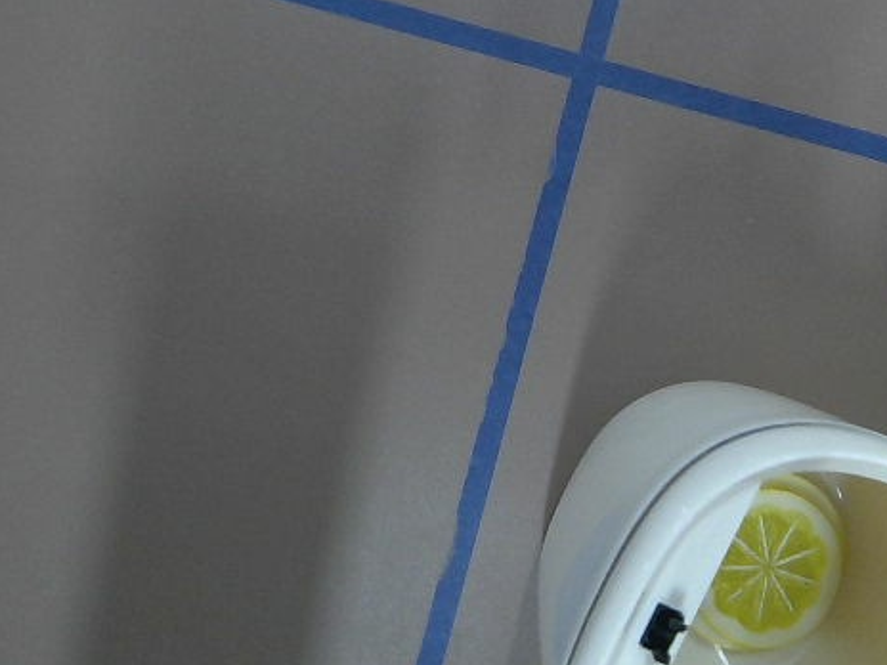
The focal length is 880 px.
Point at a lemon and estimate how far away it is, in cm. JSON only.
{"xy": [778, 572], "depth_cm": 34.0}
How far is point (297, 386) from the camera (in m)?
0.346
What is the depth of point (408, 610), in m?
0.350
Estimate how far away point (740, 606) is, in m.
0.341
